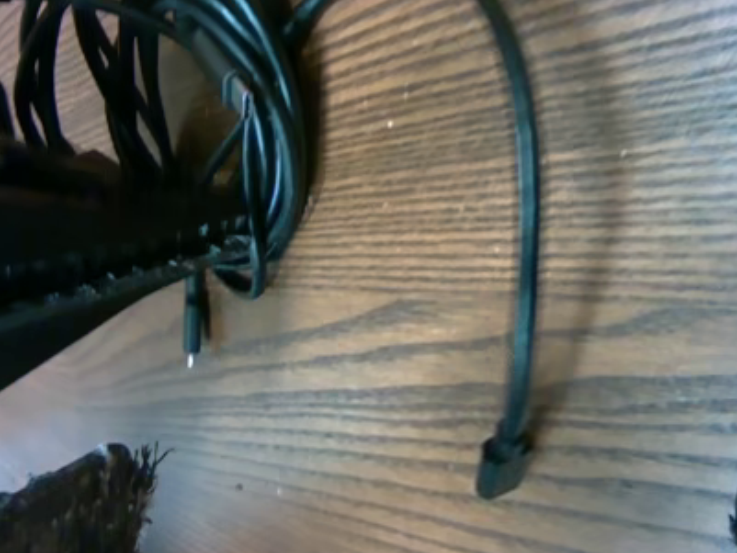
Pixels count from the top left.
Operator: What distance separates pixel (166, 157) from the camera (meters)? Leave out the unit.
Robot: 0.216
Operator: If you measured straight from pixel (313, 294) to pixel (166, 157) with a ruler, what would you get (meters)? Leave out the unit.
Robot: 0.073
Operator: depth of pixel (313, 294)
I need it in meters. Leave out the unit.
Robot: 0.194
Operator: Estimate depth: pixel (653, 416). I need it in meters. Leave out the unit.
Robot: 0.116
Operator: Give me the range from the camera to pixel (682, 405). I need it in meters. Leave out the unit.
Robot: 0.111
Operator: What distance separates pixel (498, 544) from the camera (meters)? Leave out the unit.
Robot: 0.159
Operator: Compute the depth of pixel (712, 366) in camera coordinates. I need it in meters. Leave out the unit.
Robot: 0.105
